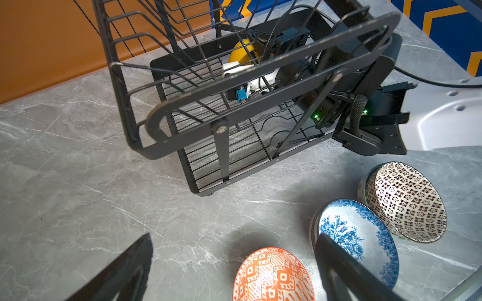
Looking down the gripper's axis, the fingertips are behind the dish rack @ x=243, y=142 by 27.3 cm.
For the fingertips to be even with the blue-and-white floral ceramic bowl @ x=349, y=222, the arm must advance 14.2 cm.
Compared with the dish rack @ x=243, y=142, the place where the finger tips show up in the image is lower.
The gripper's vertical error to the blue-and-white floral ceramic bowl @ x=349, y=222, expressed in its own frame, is 15.0 cm down.
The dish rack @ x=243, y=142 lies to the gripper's right.
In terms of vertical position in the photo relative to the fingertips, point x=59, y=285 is further down.
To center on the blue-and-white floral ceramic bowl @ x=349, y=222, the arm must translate right.
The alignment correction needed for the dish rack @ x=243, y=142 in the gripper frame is 2.2 cm right and 6.9 cm down.
